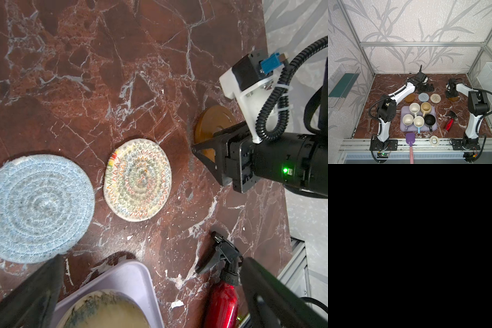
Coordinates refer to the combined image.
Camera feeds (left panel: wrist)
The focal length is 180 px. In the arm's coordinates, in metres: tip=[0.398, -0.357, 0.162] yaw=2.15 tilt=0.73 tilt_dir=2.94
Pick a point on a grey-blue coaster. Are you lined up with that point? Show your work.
Grey-blue coaster: at (33, 208)
Spot straight below the gripper: (83, 213)
Gap right in the picture ≈ -0.048 m
Gap up in the picture ≈ 0.011 m
Picture right, in the arm's axes = (cos(yaw), sin(yaw)) = (cos(2.15), sin(2.15)) = (-0.547, 0.837)
Picture up, in the arm's axes = (-sin(yaw), cos(yaw)) = (-0.837, -0.547)
Move = gap right · picture right + gap up · picture up = -0.048 · (-0.547, 0.837) + 0.011 · (-0.837, -0.547) = (0.017, -0.046) m
New position = tip + move = (0.398, -0.357) + (0.017, -0.046) = (0.415, -0.403) m
Length of the move = √(0.017² + (-0.046)²) = 0.049 m
Lined up (within 0.02 m)? 0.049 ≥ 0.02, so no
